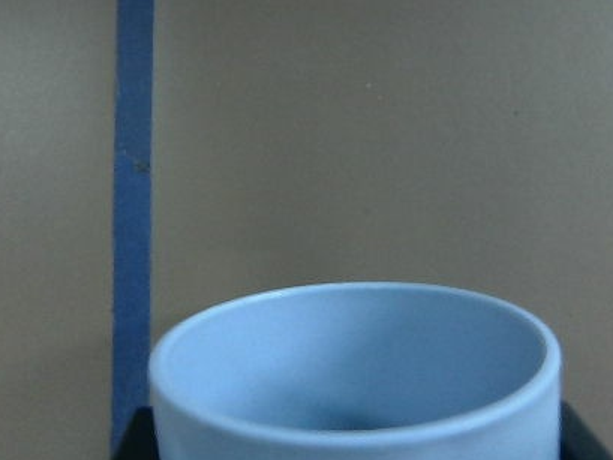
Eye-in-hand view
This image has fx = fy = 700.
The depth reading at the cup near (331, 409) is 17.2 centimeters.
